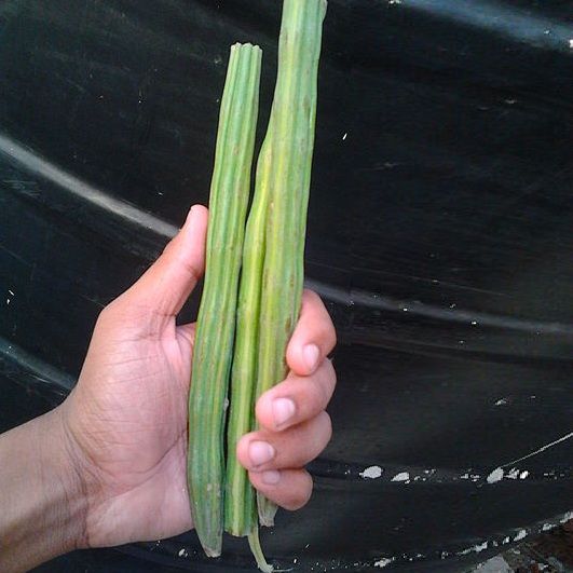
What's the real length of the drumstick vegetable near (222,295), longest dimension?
23.5 cm.
